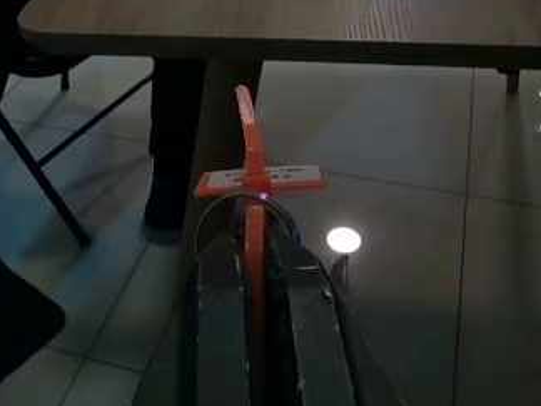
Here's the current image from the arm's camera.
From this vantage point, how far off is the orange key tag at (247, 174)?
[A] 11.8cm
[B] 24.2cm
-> [A] 11.8cm
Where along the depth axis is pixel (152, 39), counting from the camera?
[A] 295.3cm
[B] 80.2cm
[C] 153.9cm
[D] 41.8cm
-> [D] 41.8cm
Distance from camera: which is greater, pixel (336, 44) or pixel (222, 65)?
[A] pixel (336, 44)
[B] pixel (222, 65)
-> [B] pixel (222, 65)
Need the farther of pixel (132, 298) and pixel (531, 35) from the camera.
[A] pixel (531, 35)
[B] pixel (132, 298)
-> [B] pixel (132, 298)
